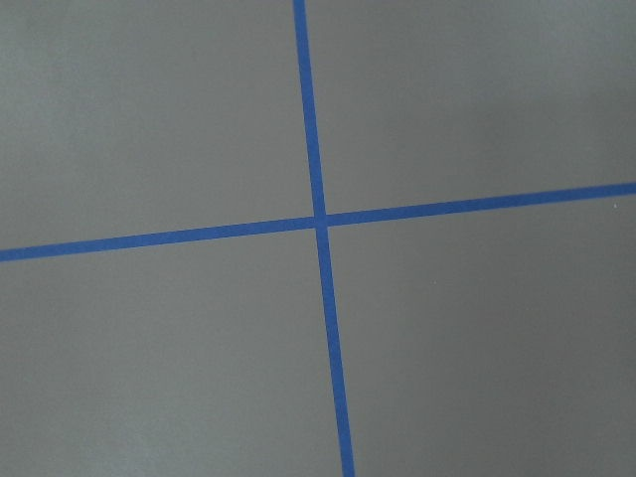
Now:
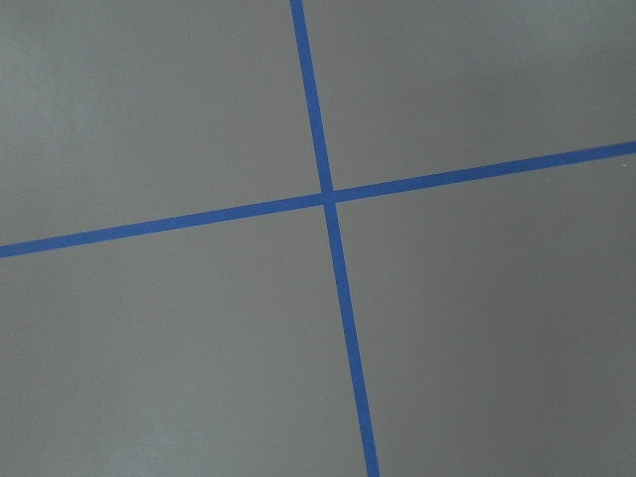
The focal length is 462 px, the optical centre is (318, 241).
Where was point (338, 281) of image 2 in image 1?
[326, 304]
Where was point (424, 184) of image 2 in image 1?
[417, 213]
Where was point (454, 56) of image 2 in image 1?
[453, 88]
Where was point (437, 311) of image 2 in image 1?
[422, 340]
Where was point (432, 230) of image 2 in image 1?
[422, 259]
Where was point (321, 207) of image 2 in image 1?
[313, 230]
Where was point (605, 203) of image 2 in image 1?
[594, 242]
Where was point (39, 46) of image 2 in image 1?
[43, 54]
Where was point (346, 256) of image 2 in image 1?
[335, 280]
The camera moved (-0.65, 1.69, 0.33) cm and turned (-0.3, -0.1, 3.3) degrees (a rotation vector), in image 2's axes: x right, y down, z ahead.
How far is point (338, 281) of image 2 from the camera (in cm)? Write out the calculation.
In image 1: (326, 304)
Lens distortion: small
With the camera's turn undone = (326, 304) rotated by (0.3, 0.1, -3.3) degrees = (330, 301)
Parallax in y = 301 − 281 = 20 px
Pixels from centre = 301 − 241 = 60 px
Depth = (focal length × move down − pixels from centre × move ahead) ÷ parallax = (462 × 1.69 − 60 × 0.33) ÷ 20 = (780.78 − 19.8) ÷ 20 = 760.98 ÷ 20 = 38.0 cm
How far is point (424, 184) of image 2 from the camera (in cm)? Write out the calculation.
In image 1: (417, 213)
Lens distortion: small
With the camera's turn undone = (417, 213) rotated by (0.3, 0.1, -3.3) degrees = (416, 205)
Parallax in y = 205 − 184 = 21 px
Pixels from centre = 205 − 241 = -36 px
Depth = (focal length × move down − pixels from centre × move ahead) ÷ parallax = (462 × 1.69 − (-36) × 0.33) ÷ 21 = (780.78 − (-11.88)) ÷ 21 = 792.66 ÷ 21 = 37.7 cm
